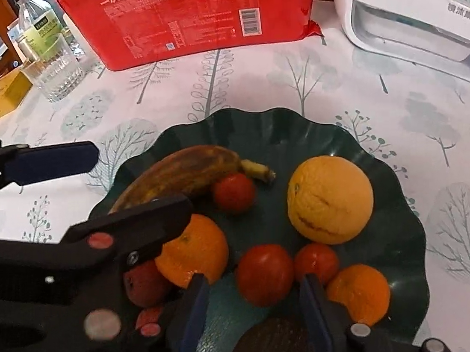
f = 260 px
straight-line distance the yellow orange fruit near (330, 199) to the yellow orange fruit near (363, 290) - 2.1 in
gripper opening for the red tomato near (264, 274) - 1.3 in
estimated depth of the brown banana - 6.7 in
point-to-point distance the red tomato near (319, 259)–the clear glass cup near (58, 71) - 16.9 in
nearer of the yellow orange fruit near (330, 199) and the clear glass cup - the yellow orange fruit
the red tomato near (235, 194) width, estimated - 1.1 in
